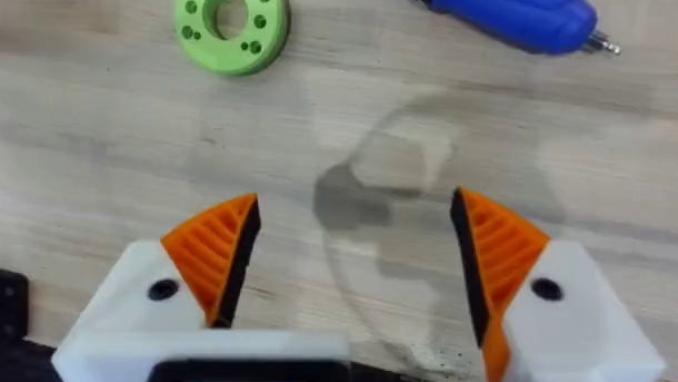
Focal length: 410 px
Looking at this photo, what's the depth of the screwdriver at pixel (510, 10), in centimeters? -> 25.7 centimeters
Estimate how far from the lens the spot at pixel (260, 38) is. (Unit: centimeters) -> 30.9 centimeters
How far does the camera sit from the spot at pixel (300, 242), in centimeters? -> 35.3 centimeters
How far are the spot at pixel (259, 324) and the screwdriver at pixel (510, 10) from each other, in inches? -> 12.7 inches
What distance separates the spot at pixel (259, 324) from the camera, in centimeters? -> 37.4 centimeters
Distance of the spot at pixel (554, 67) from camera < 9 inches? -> no
